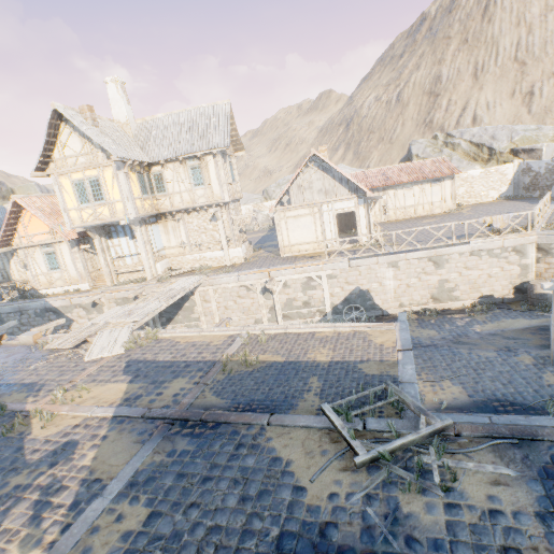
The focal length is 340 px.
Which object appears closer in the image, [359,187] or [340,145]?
[359,187]

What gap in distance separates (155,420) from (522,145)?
38.7 metres

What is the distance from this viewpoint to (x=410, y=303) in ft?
60.0

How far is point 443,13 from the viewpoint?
76889mm

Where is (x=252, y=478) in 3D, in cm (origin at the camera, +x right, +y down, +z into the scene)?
(-38, 312, 536)

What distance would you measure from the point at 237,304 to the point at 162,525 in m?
14.8

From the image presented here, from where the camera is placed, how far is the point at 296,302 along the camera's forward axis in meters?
19.1

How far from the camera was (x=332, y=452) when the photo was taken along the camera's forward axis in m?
5.58

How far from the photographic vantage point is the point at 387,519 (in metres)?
4.35

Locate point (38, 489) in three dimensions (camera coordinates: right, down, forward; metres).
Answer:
(-4.06, 3.62, 5.92)

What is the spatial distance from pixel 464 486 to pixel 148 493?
462 centimetres

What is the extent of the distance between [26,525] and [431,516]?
5.83 metres

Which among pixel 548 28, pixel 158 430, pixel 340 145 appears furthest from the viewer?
pixel 340 145

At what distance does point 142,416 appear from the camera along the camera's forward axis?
7.39m

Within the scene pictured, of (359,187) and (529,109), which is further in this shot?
(529,109)

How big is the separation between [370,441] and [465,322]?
13.0 m

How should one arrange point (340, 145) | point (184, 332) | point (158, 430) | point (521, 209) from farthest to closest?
point (340, 145)
point (521, 209)
point (184, 332)
point (158, 430)

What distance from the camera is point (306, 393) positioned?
24.0ft

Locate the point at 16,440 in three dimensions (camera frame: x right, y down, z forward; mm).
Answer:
(-5558, 3490, 7438)

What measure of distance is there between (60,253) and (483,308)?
24.7 meters

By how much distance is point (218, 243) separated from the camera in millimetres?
22534

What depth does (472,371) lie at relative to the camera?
12452 mm
